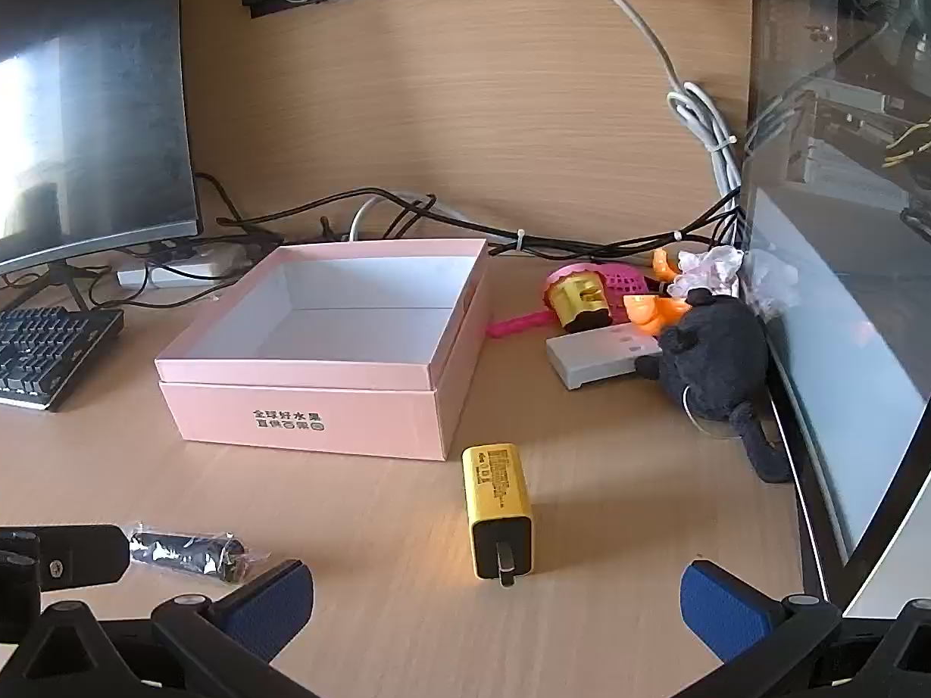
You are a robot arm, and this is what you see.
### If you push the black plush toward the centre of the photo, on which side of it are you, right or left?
right

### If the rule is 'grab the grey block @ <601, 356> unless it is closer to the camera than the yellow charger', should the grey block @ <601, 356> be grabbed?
yes

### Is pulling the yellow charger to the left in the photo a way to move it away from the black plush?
yes

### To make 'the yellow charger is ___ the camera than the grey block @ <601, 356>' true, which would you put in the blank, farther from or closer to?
closer to

